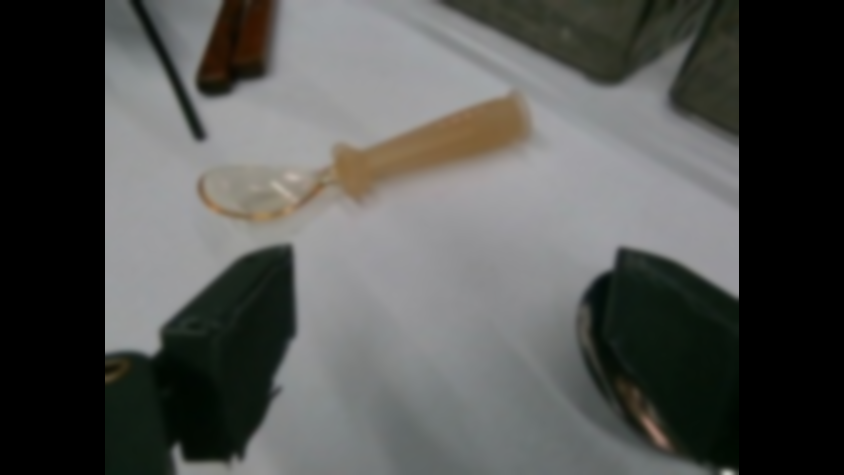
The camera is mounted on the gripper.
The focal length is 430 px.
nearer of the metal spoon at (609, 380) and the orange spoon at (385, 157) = metal spoon
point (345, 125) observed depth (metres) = 0.195
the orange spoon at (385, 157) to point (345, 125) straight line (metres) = 0.039
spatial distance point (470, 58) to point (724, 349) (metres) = 0.192
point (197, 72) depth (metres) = 0.214
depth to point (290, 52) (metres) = 0.236
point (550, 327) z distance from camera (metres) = 0.133
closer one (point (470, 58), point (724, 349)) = point (724, 349)
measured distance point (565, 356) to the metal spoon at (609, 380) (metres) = 0.021
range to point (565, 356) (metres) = 0.127
